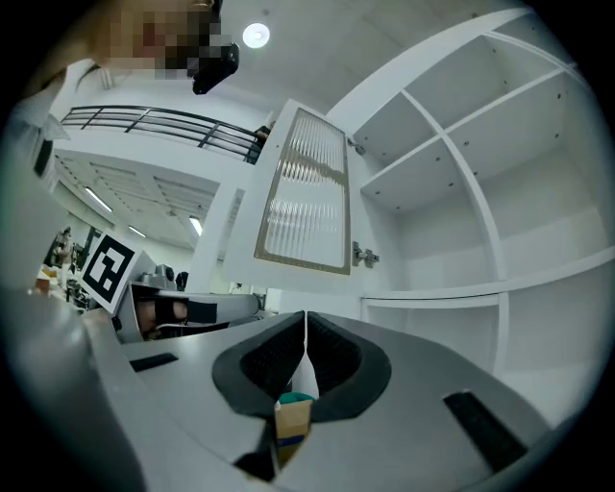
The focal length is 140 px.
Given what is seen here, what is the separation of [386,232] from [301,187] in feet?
1.03

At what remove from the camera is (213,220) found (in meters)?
1.38

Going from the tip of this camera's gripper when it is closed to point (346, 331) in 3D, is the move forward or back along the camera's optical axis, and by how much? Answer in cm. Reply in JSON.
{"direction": "back", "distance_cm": 3.1}

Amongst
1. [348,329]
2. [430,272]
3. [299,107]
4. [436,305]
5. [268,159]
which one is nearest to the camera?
[348,329]

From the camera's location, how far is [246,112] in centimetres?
230.6

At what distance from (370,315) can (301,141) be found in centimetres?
48.8

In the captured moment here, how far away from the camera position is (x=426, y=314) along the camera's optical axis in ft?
1.10

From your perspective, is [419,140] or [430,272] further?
[419,140]

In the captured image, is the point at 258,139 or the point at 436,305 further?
the point at 258,139

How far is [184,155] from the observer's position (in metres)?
1.37

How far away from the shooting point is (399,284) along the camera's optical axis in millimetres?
414

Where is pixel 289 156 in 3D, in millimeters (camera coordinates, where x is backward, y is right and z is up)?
(-329, -44, 214)

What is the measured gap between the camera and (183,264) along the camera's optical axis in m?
3.70

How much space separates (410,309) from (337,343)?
46.5 centimetres

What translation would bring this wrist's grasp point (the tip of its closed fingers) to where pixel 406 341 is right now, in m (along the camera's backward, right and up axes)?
(0.049, 0.058, 0.001)

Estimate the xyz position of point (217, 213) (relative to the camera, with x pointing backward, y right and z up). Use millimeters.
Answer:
(-1408, -971, 306)

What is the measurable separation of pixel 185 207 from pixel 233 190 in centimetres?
173.1

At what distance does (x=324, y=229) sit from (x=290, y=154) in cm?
20.9

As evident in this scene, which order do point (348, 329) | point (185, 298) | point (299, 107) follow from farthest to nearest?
point (299, 107) > point (185, 298) > point (348, 329)

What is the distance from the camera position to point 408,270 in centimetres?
43.2

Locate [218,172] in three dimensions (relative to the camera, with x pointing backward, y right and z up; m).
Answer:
(-1.526, -1.096, 0.859)

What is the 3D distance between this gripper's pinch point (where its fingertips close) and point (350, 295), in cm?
23.1

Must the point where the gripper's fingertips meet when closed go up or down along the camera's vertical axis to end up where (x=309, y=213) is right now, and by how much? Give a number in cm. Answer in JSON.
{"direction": "up", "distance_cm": 11.4}

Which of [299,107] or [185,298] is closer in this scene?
[185,298]

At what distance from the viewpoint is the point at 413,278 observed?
0.41m

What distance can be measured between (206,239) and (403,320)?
1.63m

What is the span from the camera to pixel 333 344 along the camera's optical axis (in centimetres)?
7.5
